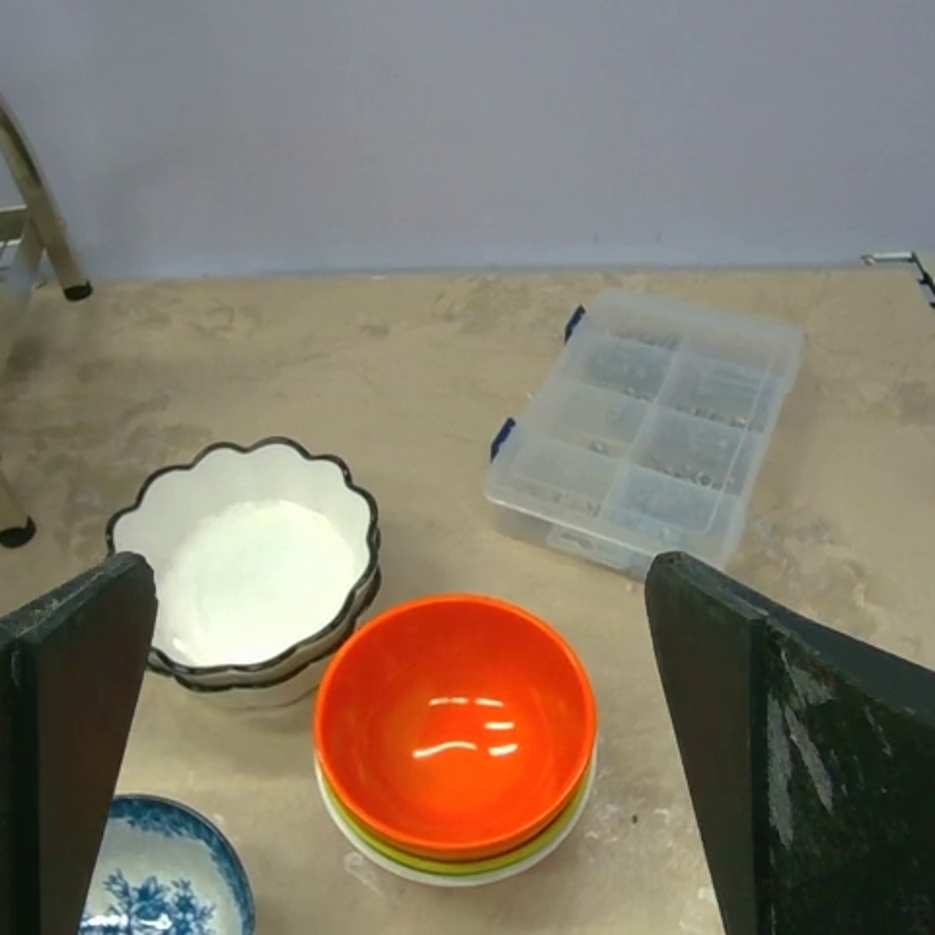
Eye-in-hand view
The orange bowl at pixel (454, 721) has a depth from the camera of 15 inches.
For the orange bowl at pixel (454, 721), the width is 4 inches.
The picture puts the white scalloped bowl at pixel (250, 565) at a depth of 18 inches.
